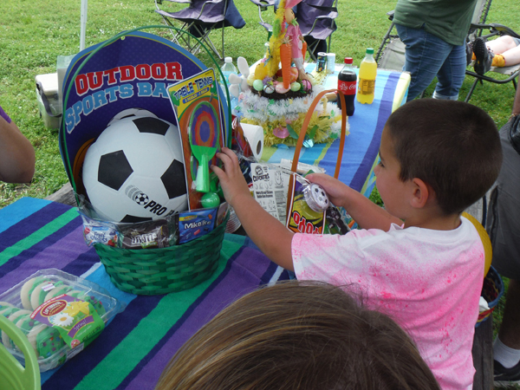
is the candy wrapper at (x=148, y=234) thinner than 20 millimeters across no
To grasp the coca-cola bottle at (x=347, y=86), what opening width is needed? 57 millimeters
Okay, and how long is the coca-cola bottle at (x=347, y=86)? 191 millimeters
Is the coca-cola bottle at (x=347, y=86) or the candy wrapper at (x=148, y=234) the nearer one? the candy wrapper
